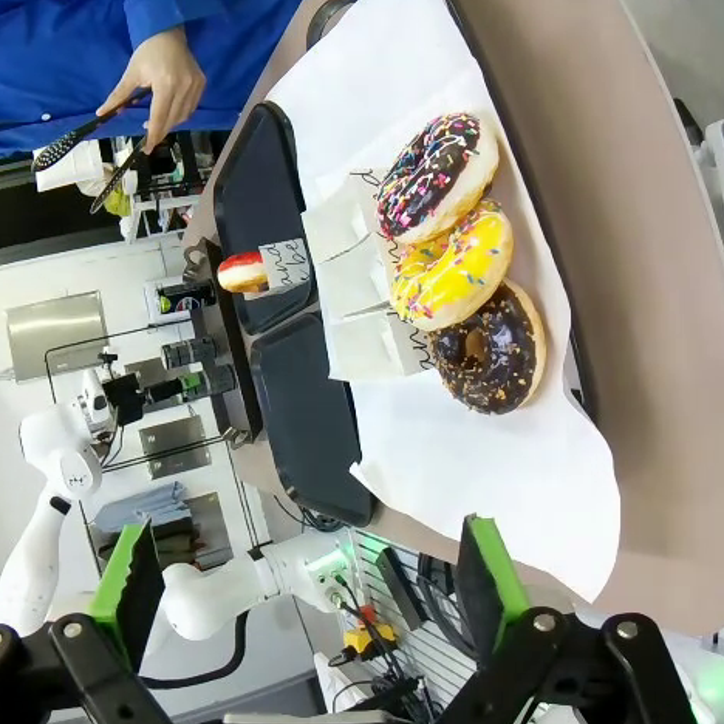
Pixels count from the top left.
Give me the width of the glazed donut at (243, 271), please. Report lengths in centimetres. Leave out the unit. 4.8
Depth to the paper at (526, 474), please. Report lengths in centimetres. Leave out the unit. 36.1
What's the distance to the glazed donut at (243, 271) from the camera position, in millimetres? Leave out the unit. 646
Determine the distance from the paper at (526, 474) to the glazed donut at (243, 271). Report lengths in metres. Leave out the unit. 0.404
